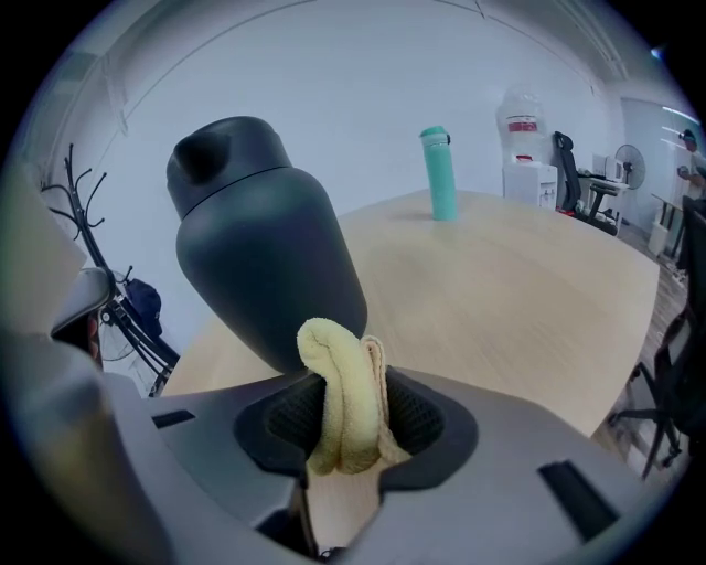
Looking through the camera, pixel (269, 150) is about 8.4 centimeters away.
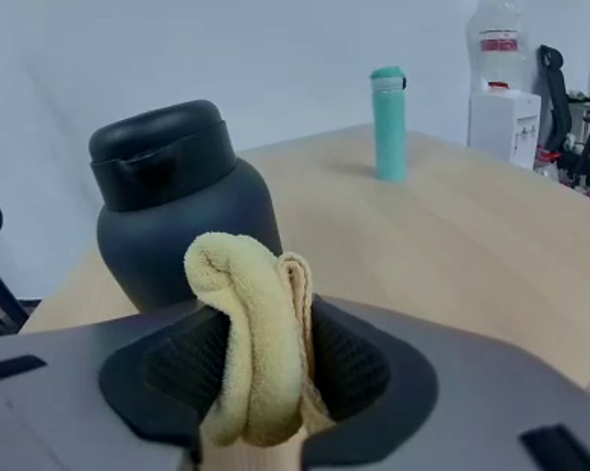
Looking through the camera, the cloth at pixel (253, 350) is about 8.9 centimeters away.
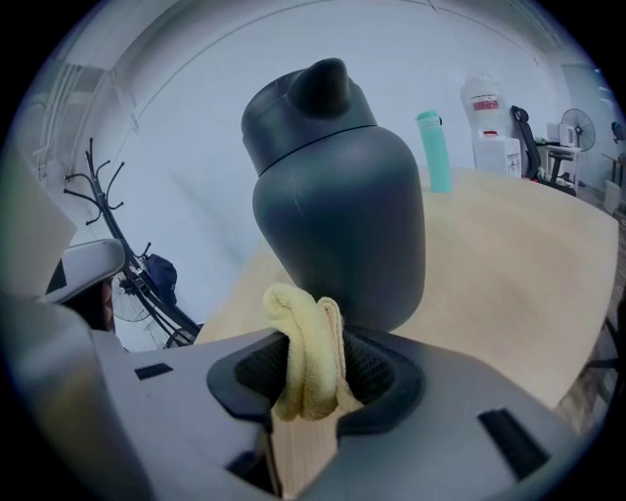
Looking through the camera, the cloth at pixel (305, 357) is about 8.0 centimeters away.
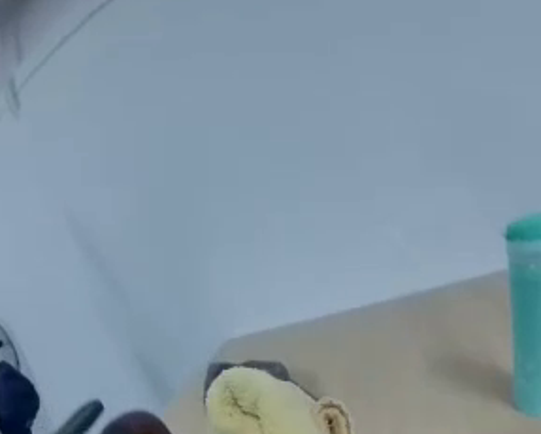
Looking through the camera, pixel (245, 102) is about 92.9 centimeters away.
